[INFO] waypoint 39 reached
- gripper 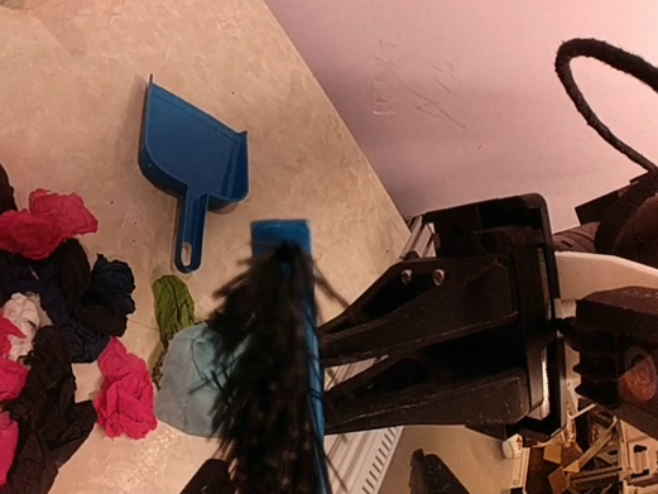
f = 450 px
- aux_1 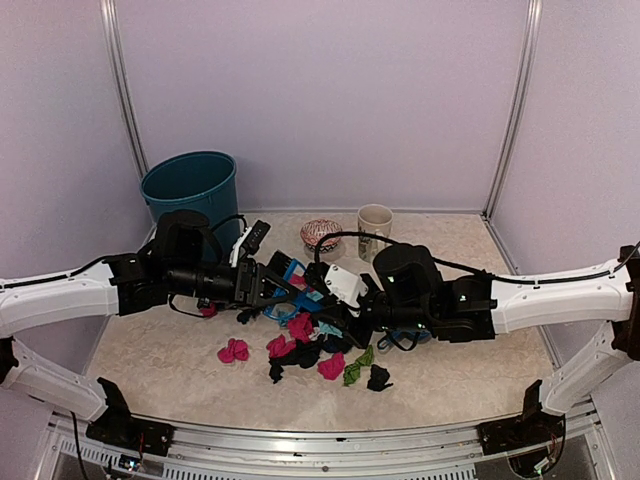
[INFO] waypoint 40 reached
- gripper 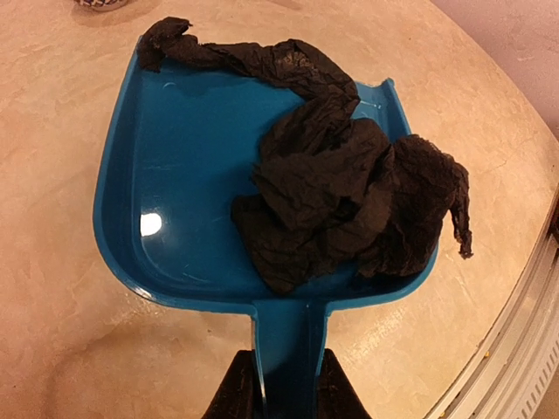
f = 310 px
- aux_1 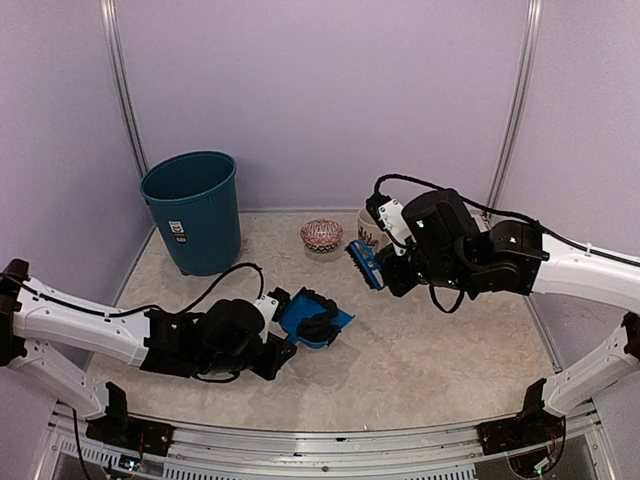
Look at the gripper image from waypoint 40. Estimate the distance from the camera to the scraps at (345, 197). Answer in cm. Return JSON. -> {"answer_cm": 8.8}
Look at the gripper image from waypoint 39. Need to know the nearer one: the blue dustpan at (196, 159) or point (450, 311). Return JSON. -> {"answer": "point (450, 311)"}
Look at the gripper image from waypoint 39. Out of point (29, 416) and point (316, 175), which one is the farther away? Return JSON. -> {"answer": "point (316, 175)"}
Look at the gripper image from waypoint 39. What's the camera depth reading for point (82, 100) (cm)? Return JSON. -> {"answer_cm": 32.3}
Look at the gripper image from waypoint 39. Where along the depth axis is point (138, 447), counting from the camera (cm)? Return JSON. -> {"answer_cm": 26.6}
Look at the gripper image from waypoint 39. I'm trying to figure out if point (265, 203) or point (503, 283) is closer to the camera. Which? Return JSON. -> {"answer": "point (503, 283)"}
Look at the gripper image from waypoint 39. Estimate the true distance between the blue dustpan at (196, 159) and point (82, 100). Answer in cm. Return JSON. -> {"answer_cm": 12.1}
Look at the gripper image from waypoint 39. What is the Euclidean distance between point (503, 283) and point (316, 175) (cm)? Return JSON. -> {"answer_cm": 43.0}
